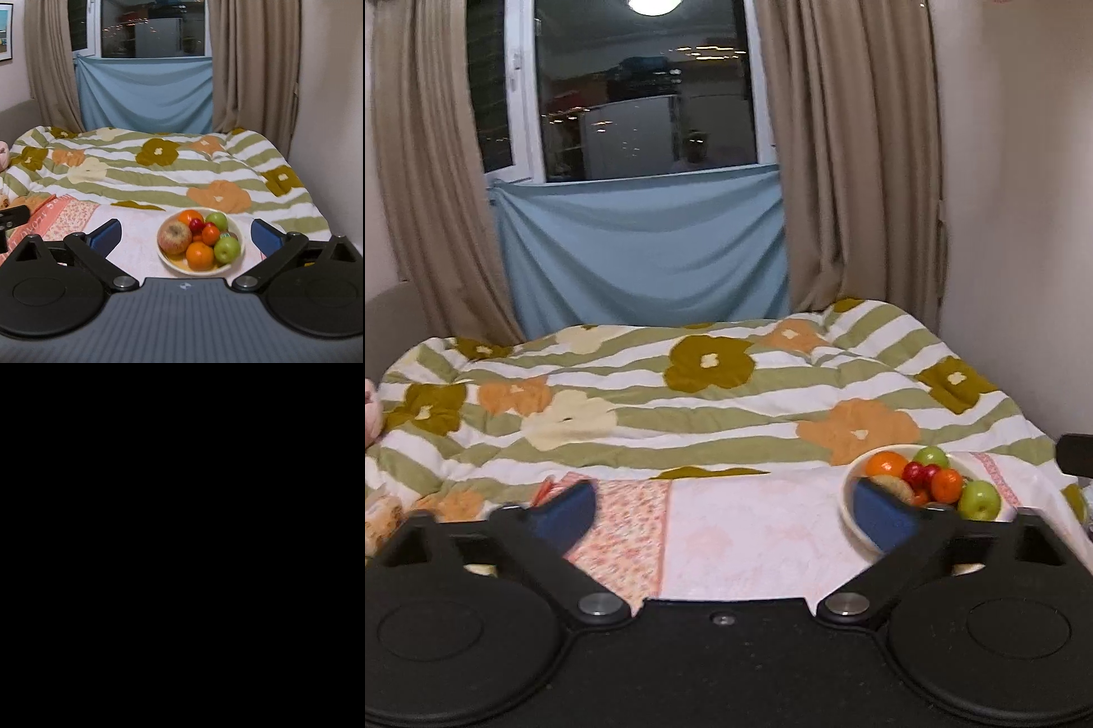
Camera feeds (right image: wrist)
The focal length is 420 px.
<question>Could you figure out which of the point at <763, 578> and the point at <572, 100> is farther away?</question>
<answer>point at <572, 100></answer>
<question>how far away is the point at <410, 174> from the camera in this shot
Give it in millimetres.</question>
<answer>1116</answer>
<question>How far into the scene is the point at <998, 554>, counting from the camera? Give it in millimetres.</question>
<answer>71</answer>
